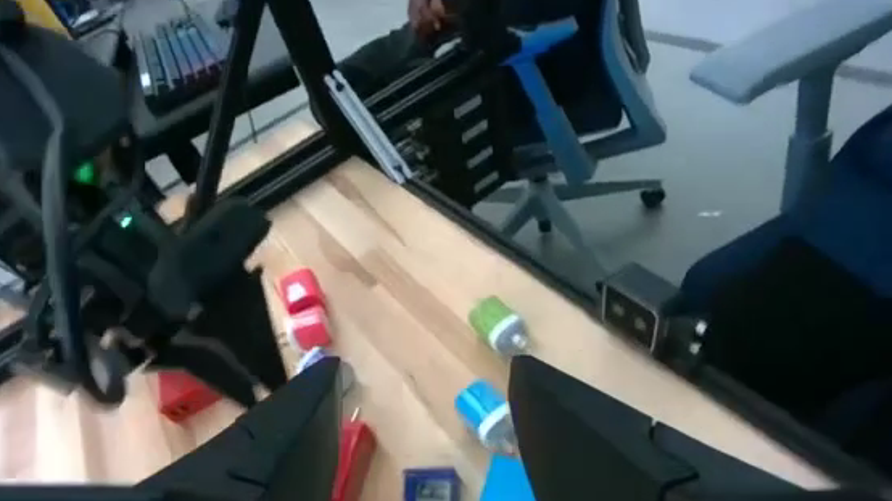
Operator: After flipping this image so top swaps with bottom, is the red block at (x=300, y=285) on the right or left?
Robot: Left.
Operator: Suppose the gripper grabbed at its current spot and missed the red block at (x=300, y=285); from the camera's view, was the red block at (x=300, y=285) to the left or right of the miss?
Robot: Left.
